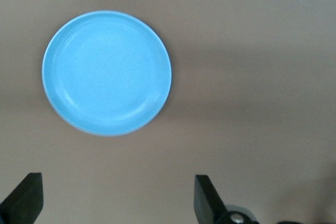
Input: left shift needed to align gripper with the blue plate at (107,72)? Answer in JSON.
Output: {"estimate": true}
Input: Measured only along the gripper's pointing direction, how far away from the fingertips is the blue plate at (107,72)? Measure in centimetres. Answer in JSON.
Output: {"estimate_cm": 26.2}
